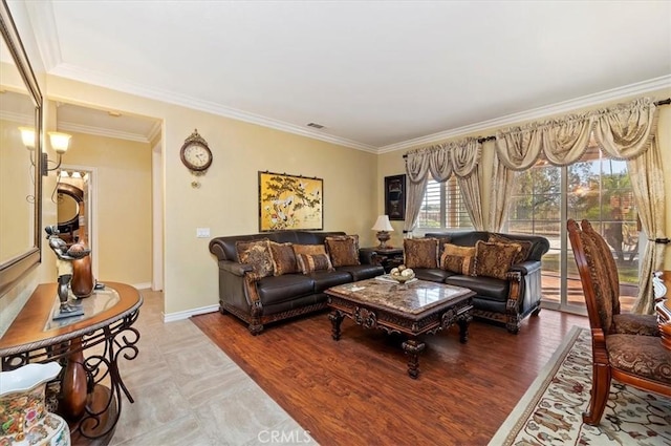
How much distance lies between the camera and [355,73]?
2.99m

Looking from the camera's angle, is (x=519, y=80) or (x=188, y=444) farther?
(x=519, y=80)

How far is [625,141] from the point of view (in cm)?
327

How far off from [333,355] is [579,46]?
3.47m

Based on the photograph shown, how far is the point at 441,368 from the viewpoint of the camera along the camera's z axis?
2369 mm

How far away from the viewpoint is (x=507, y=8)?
2.06 meters

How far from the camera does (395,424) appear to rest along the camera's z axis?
174 centimetres

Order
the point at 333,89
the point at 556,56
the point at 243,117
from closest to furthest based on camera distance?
the point at 556,56
the point at 333,89
the point at 243,117

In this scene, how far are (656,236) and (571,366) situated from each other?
204 cm

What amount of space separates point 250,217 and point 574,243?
12.0ft

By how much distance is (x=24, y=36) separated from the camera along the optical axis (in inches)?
74.9

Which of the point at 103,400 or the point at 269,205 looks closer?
the point at 103,400

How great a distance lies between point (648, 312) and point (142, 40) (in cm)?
570

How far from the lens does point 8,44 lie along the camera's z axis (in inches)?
55.1

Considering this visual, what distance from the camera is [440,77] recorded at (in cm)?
306

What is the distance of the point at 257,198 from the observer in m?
4.29

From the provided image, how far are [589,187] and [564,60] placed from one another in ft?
5.86

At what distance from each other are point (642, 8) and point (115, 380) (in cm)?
431

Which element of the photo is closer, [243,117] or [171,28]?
[171,28]

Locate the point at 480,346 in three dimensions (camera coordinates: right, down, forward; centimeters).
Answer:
(139, 118, 277)

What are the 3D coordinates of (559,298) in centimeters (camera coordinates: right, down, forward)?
(301, 101, 389)

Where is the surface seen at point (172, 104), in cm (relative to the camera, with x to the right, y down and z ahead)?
(-197, -144, 350)

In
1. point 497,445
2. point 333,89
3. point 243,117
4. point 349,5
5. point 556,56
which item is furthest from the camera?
point 243,117
